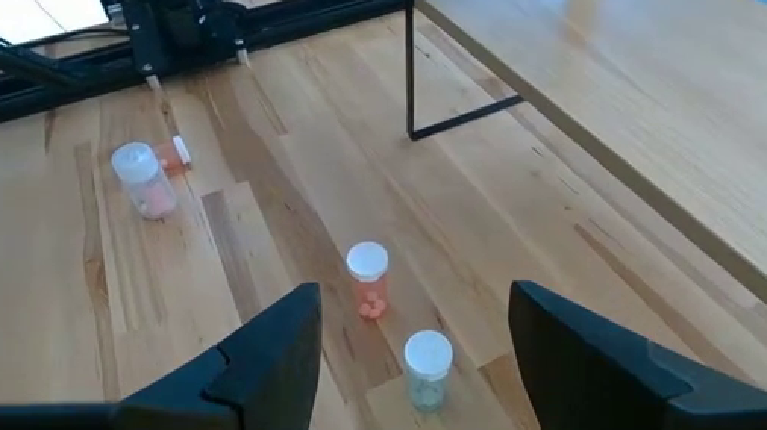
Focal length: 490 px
Prompt: Which direction, right or left, is a sideways-moving arm going if it passes over the pink bottle at x=369, y=253 before the cap at x=135, y=164? Format: JSON
Response: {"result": "left"}

Prompt: Cropping slivers off the image's lower edge, which object is lost sooner, the cap at x=135, y=164 or the pink bottle at x=369, y=253? Format: JSON
Response: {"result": "the pink bottle"}

Prompt: To help a person at the camera spot the cap at x=135, y=164, should I tell them it's right or left of the pink bottle at x=369, y=253? Format: JSON
Response: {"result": "left"}

Prompt: If the photo were rotated 90 degrees clockwise, which would be further left: the pink bottle at x=369, y=253 or the cap at x=135, y=164? Format: JSON
Response: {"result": "the pink bottle"}

